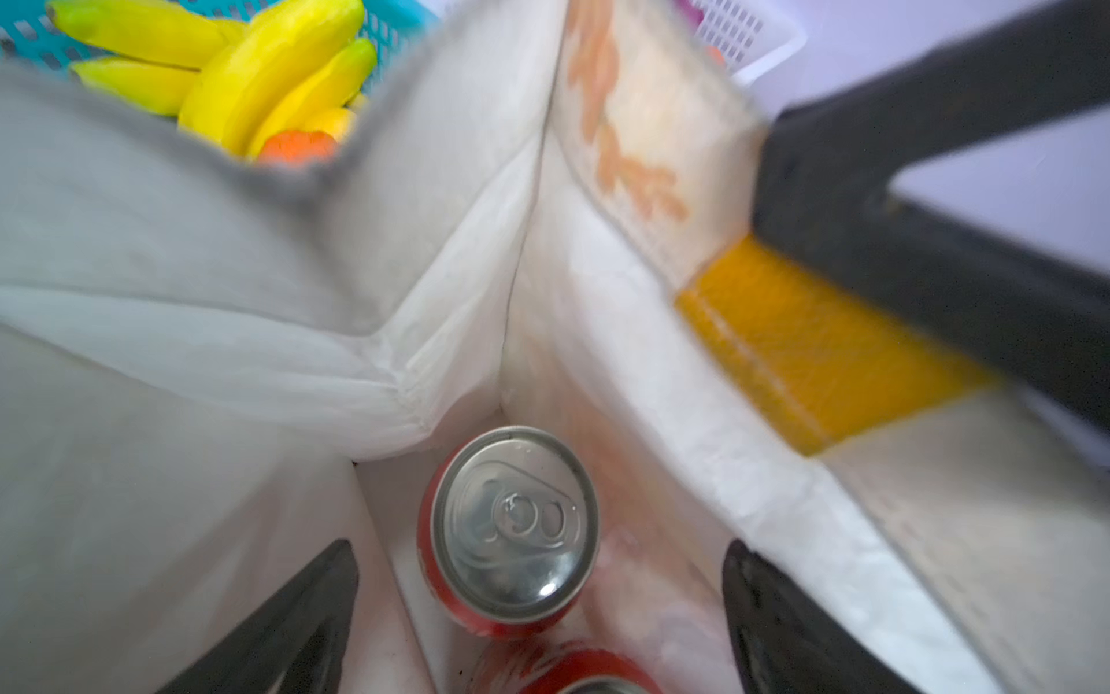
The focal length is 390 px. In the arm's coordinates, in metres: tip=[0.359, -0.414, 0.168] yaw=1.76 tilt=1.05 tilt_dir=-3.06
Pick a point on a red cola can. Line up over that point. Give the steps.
Red cola can: at (510, 524)
Spot straight below the gripper: (525, 577)
Gap right in the picture: about -0.006 m
Gap up in the picture: about 0.013 m
Picture right, in the arm's axes = (cos(yaw), sin(yaw)) = (cos(1.76), sin(1.76)) = (-0.188, 0.982)
Picture up, in the arm's axes = (-sin(yaw), cos(yaw)) = (-0.982, -0.188)
Move = gap right * picture right + gap up * picture up = -0.006 * (-0.188, 0.982) + 0.013 * (-0.982, -0.188) = (-0.012, -0.008) m
Goal = tip + move = (0.359, -0.414) + (-0.012, -0.008) = (0.347, -0.422) m
Distance to move = sqrt((-0.012)^2 + (-0.008)^2) = 0.014 m
Already lined up (within 0.02 m)? 0.014 < 0.02, so yes
